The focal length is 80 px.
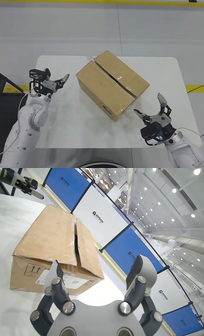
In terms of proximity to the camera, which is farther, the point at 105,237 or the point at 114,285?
the point at 105,237

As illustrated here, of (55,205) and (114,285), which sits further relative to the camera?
(55,205)

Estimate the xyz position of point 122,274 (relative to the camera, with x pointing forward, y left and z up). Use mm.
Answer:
(2404, -675, -717)

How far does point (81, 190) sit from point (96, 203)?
0.568m

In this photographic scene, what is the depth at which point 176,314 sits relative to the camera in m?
2.073

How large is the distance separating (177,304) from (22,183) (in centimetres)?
356.3

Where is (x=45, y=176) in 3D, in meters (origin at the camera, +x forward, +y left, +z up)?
(2.085, 1.632, 2.251)

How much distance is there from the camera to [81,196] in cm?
214.6

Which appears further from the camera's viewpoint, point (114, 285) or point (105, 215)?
point (105, 215)

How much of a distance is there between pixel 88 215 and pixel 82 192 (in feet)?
2.099

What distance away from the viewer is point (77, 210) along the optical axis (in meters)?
2.335

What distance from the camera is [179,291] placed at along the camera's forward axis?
1.926 m

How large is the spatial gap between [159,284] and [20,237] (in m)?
2.822

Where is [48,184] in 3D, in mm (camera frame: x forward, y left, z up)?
(2198, 1581, 2047)

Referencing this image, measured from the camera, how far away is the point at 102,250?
242.1cm

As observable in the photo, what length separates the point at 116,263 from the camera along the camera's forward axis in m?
2.388

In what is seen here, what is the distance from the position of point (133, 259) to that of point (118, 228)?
0.961 metres

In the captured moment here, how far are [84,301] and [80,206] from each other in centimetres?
253.0

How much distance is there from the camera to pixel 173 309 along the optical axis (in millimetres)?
2106

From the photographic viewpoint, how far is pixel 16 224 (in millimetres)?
353

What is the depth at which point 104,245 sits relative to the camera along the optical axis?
2.391 meters
